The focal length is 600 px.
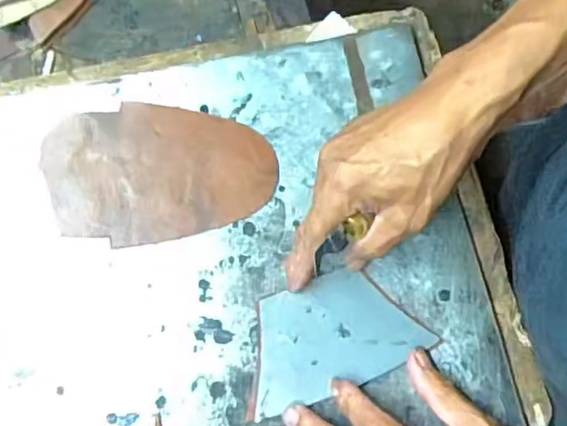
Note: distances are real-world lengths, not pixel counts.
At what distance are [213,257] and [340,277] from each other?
87 millimetres

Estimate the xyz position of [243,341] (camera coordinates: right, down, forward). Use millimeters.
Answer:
(-26, 84, 391)

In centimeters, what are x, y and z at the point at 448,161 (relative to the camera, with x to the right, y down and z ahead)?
(9.2, -2.9, 33.5)

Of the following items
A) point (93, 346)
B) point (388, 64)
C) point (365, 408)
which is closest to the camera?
point (365, 408)

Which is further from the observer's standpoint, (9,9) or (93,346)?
(9,9)

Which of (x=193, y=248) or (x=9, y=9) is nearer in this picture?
(x=193, y=248)

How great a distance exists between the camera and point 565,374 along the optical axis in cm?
34.2

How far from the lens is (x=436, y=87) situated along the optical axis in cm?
34.4

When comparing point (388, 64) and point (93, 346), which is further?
point (388, 64)

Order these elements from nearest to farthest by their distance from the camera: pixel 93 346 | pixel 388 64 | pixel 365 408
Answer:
1. pixel 365 408
2. pixel 93 346
3. pixel 388 64

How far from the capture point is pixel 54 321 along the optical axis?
1.286 ft

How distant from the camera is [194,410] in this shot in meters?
0.376

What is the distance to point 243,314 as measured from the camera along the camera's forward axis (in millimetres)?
396

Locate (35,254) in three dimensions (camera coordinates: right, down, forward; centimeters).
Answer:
(-16.7, 2.8, 40.5)

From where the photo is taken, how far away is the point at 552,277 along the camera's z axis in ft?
1.146

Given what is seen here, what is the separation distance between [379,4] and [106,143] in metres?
1.377

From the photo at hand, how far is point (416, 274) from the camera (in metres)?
0.402

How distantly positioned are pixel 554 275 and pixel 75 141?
328 millimetres

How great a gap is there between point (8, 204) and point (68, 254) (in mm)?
58

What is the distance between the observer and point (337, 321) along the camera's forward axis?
0.391m

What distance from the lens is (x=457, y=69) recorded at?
0.338 m

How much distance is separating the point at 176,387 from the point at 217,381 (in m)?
0.026

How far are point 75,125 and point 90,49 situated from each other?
8.8 cm
